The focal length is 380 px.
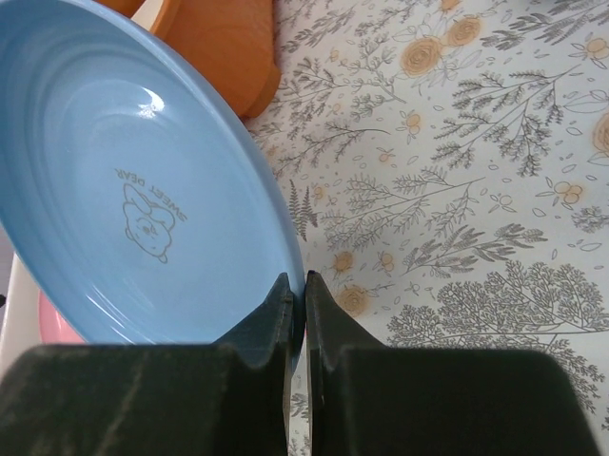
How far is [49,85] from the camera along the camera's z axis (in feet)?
0.548

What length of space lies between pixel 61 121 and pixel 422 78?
29.6 cm

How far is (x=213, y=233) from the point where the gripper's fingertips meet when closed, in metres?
0.046

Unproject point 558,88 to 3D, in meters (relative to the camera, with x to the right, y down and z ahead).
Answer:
(0.189, -0.107, 0.275)

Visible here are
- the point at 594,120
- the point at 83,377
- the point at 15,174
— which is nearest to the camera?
the point at 83,377

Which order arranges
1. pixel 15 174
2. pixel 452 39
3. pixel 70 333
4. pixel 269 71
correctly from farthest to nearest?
pixel 269 71 → pixel 70 333 → pixel 452 39 → pixel 15 174

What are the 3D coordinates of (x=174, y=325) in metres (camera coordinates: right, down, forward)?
(-0.073, 0.052, 0.207)

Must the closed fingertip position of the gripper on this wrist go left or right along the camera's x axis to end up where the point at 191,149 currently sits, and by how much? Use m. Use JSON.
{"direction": "left", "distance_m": 0.044}

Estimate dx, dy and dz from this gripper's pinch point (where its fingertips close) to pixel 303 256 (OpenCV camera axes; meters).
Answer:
(0.000, 0.007, 0.241)

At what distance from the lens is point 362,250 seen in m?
0.350

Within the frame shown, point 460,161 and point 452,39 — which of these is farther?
point 452,39

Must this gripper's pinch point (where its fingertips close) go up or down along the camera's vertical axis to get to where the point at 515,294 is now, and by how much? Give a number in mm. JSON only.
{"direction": "down", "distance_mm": 25}

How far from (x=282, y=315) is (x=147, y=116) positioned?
0.106 metres

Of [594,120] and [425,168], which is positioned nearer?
[594,120]

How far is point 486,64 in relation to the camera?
311mm

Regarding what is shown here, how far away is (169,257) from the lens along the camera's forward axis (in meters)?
0.187

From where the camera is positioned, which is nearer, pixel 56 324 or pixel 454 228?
pixel 454 228

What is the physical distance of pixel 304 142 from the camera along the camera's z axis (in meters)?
0.421

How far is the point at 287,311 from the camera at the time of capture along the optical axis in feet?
0.330

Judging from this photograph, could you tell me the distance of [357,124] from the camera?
381 millimetres

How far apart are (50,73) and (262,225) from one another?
11.7 cm

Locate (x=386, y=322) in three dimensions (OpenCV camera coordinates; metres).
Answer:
(0.070, 0.078, 0.321)

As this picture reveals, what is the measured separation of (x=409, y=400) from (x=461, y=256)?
28.7 cm

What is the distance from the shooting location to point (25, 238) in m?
0.210

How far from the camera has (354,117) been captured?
38.5 cm

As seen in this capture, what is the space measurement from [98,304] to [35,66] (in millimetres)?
130

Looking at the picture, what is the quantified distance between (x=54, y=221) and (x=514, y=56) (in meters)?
0.352
